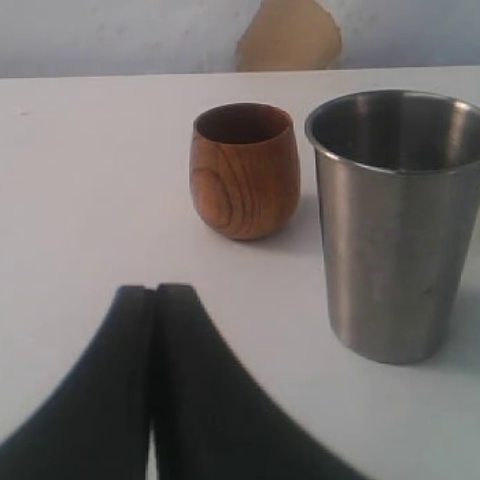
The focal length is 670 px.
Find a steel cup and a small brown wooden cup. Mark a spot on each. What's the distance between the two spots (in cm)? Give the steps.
Steel cup: at (401, 222), depth: about 29.0 cm
Small brown wooden cup: at (244, 170), depth: about 40.2 cm
Offset across the image: about 5.3 cm
Depth offset = 40.2 - 29.0 = 11.2 cm
Straight-line distance = sqrt(offset across the image^2 + depth offset^2) = sqrt(5.3^2 + 11.2^2) = 12.4 cm
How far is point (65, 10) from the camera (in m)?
0.747
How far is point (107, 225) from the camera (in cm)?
47.6
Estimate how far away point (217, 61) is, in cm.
75.8
